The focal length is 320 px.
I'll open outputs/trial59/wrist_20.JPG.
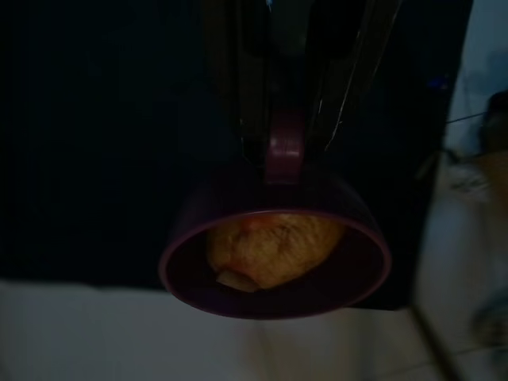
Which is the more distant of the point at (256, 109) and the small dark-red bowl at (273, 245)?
small dark-red bowl at (273, 245)
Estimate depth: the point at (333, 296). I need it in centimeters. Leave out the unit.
15.4
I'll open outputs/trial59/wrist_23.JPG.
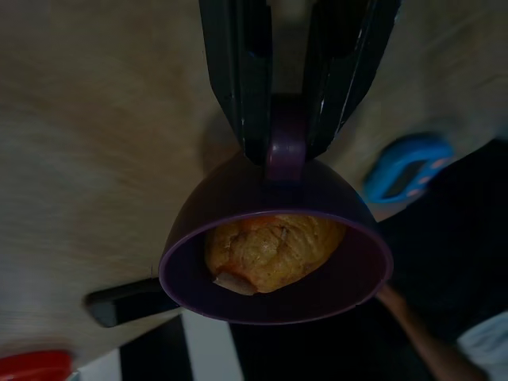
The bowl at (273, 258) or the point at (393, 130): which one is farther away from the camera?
point at (393, 130)
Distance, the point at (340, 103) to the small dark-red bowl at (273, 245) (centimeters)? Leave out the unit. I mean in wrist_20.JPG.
7.4
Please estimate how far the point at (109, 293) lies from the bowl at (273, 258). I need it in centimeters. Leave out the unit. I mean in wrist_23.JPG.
23.7
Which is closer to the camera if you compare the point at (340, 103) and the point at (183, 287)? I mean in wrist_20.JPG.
point at (340, 103)
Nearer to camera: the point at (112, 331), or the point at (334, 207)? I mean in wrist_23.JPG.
point at (334, 207)
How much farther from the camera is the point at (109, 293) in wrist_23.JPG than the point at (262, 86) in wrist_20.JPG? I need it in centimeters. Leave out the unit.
24.6
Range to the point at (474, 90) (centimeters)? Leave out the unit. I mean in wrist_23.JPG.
21.6
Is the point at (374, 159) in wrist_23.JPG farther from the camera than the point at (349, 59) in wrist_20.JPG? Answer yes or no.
yes
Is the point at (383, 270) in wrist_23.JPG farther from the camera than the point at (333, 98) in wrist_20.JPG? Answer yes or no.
yes
